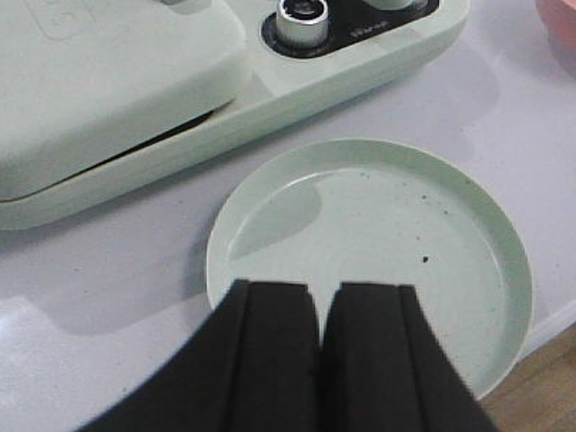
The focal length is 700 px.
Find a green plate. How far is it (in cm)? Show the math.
Location: (338, 211)
Edges: (229, 198), (531, 301)
Size in the image = √((531 − 229)² + (301 − 198)²) = 319 px
Physical size ≈ 18.4 cm
Depth = focal length × physical size ÷ size in the image = 700 × 18.4 ÷ 319 = 40.4 cm
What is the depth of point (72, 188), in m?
0.370
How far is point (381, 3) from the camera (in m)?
0.427
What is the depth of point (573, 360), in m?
1.281
